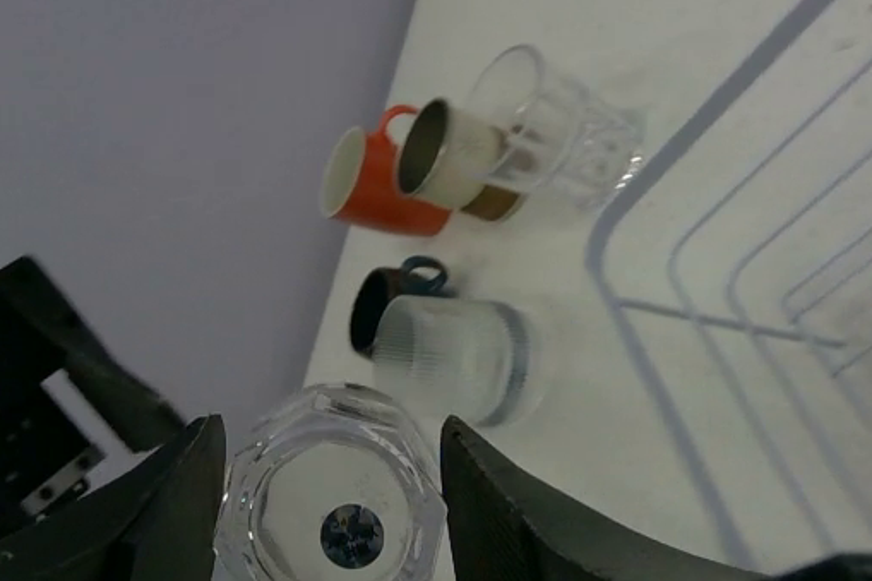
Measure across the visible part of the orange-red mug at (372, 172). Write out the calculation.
Actual size ≈ 9.5 cm
Edge pixels: (358, 127), (391, 231)
Size in the image = √((391 - 358)² + (231 - 127)²) = 109 px
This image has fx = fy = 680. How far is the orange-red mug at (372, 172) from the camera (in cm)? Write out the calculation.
Depth = focal length · actual size / size in the image = 680 · 9.5 / 109 = 59.3 cm
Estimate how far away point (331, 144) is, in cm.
85.2
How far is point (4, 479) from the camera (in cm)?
26.7
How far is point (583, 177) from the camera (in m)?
0.411
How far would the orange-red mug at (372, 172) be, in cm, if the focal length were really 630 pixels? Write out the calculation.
Depth = focal length · actual size / size in the image = 630 · 9.5 / 109 = 54.9 cm
